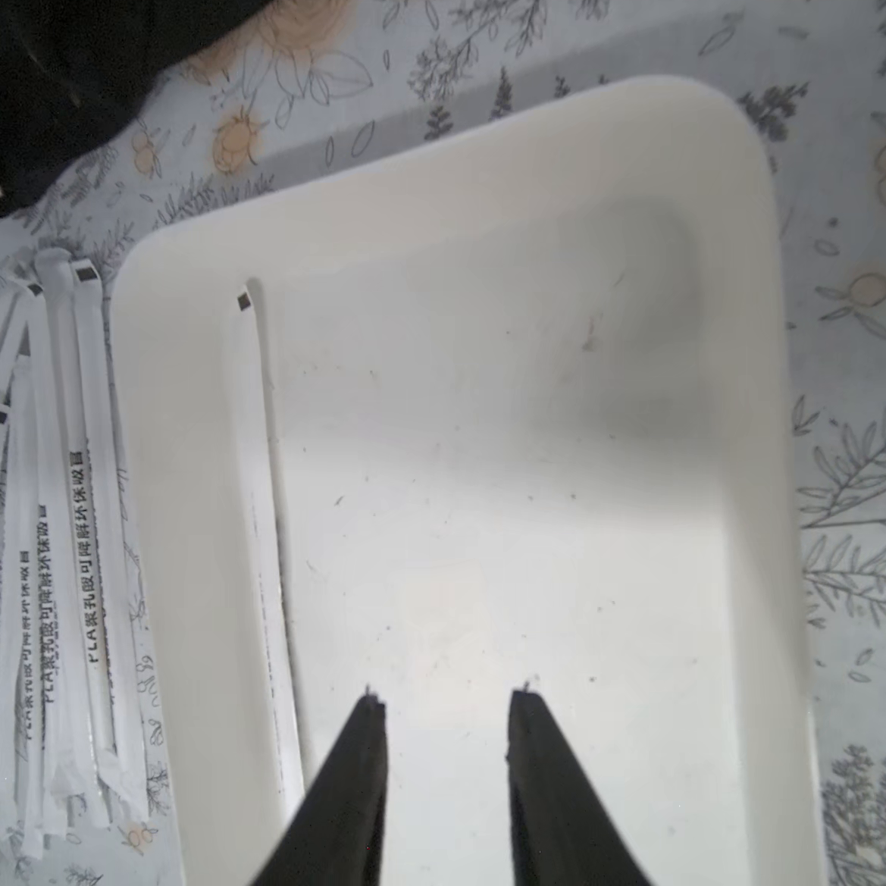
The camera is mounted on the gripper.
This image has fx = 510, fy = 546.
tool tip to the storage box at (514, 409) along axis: 3.3 inches.
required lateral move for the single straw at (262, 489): Left.
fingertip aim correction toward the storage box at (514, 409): 0.8 inches right and 0.9 inches up.
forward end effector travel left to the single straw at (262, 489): 3.9 inches.
